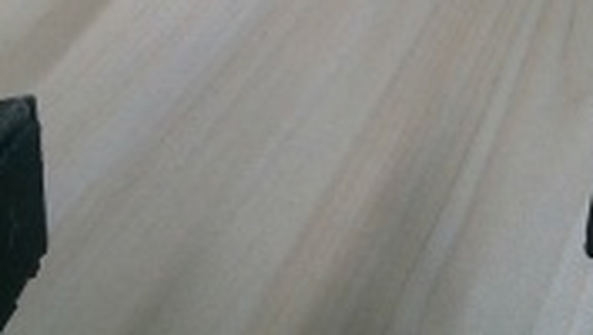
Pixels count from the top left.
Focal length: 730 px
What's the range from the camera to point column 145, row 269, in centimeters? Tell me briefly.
The depth of point column 145, row 269 is 13.7 centimeters.

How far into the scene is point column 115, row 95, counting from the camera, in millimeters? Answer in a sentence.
From where the picture was taken, point column 115, row 95 is about 150 millimeters away.

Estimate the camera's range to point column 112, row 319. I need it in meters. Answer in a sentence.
The range from the camera to point column 112, row 319 is 0.132 meters.

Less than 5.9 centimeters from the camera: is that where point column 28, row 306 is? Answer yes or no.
no

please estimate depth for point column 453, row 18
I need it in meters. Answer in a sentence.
The camera sees point column 453, row 18 at a depth of 0.170 meters.

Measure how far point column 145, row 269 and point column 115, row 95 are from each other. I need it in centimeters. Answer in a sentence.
A straight line from point column 145, row 269 to point column 115, row 95 would be 3.8 centimeters long.

